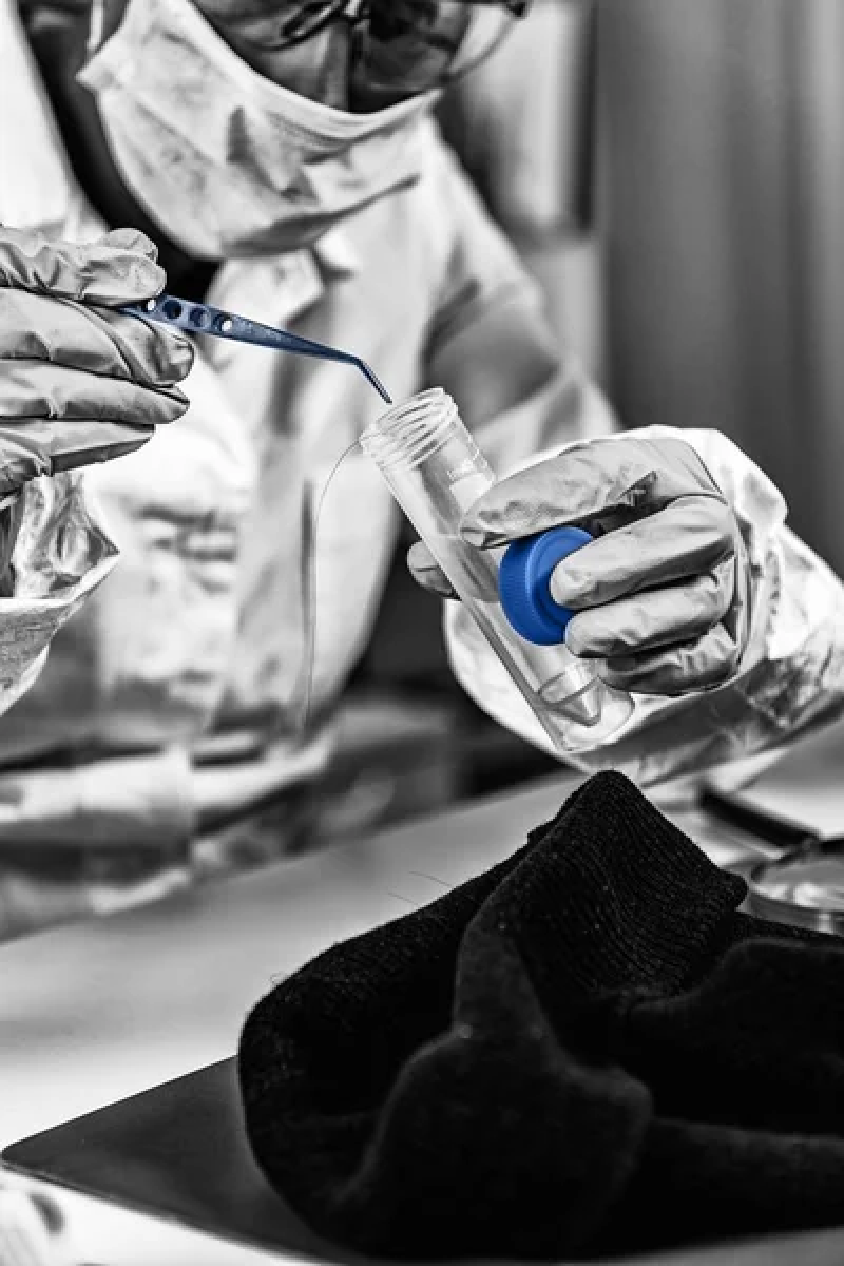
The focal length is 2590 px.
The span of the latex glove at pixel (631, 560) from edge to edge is 9 cm.
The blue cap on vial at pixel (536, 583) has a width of 3 cm.
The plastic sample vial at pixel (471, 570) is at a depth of 76 cm.
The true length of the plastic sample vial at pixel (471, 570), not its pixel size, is 11 cm.
